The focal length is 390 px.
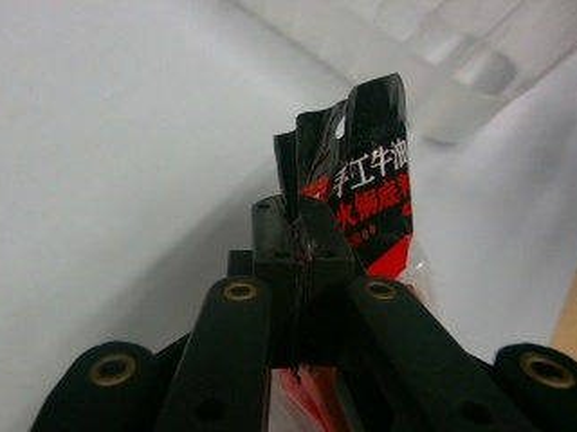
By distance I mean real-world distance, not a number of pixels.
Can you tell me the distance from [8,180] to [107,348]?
0.185 meters

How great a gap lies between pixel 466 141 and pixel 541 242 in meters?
0.076

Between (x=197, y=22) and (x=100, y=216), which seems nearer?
(x=100, y=216)

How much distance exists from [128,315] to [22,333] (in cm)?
4.6

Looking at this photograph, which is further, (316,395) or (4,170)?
(4,170)

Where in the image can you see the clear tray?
(453, 54)

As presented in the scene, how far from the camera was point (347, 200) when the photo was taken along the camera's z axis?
0.112m

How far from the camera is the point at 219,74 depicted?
0.840 feet

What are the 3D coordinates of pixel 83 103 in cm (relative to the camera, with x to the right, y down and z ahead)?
(-12.4, -6.8, 22.5)

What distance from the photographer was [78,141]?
0.213m

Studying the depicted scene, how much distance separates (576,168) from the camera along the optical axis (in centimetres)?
27.6

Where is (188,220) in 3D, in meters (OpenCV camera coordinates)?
(-0.053, 0.002, 0.204)

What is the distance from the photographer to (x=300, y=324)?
0.277ft

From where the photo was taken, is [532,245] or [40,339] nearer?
[40,339]

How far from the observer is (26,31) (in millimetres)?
243

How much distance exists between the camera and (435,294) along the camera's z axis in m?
0.213

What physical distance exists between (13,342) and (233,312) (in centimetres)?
15.0

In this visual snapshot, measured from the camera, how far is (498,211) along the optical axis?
0.246m
